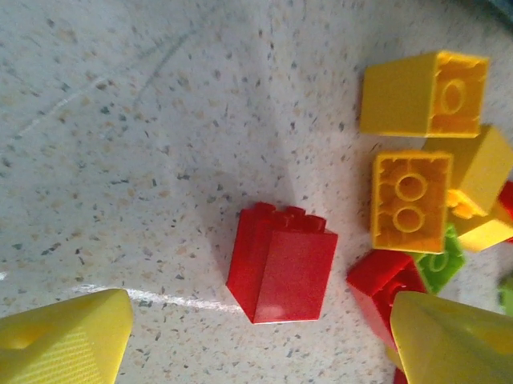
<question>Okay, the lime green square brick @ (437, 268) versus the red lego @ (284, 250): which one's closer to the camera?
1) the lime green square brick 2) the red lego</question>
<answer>2</answer>
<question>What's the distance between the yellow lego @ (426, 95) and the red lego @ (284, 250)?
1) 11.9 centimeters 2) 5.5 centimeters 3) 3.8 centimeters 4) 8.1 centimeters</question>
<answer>4</answer>
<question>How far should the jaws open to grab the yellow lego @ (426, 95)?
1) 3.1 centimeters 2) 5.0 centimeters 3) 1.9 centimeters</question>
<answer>1</answer>
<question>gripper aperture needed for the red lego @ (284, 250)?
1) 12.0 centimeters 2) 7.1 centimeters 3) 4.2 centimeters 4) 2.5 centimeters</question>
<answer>3</answer>
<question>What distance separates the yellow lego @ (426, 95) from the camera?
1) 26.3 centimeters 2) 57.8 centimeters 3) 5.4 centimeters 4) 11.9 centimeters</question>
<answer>4</answer>
